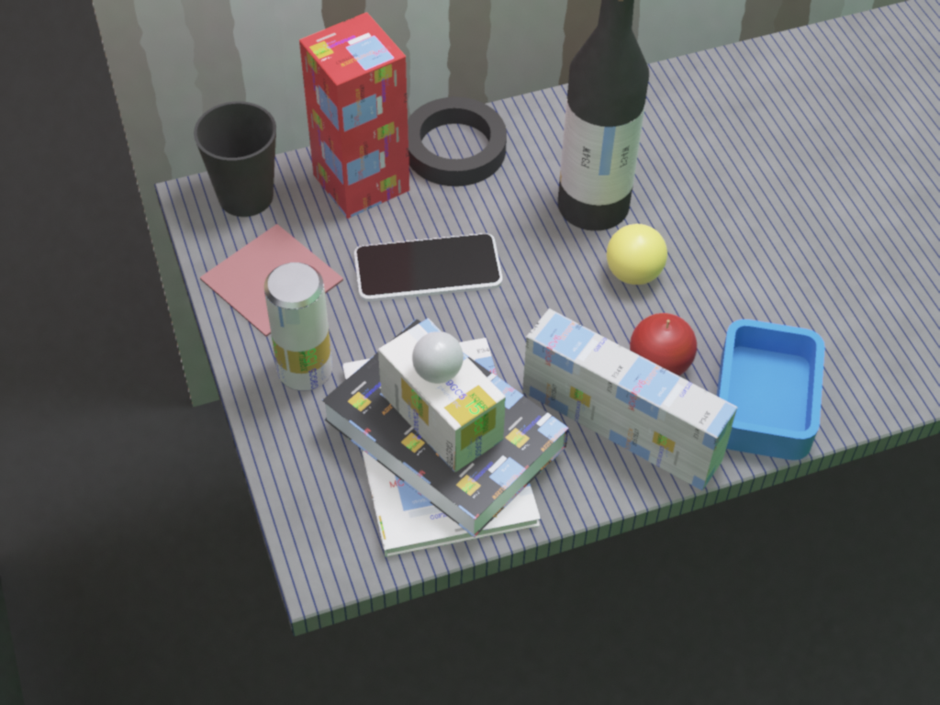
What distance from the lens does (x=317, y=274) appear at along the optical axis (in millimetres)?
1303

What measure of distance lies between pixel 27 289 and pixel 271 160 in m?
0.959

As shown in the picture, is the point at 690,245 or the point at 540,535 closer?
the point at 540,535

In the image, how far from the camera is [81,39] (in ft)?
8.631

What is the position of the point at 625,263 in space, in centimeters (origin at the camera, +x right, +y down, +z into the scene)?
(15.2, -8.7, 143.3)

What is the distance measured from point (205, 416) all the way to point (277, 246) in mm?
718

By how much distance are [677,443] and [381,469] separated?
266mm

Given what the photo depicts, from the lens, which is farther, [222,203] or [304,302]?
[222,203]

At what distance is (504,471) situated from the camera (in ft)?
4.224

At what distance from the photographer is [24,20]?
2659 millimetres

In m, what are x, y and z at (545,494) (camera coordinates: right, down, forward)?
(0.069, 0.128, 1.327)

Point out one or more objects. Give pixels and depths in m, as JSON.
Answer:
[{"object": "box", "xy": [627, 398], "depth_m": 1.297}]

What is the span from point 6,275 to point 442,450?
126.0 centimetres

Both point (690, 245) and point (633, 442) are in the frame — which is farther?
point (690, 245)

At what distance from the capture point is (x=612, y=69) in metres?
1.351

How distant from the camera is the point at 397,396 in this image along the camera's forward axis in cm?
130.1

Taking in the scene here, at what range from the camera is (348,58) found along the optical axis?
4.559ft

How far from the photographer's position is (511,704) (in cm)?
189.5
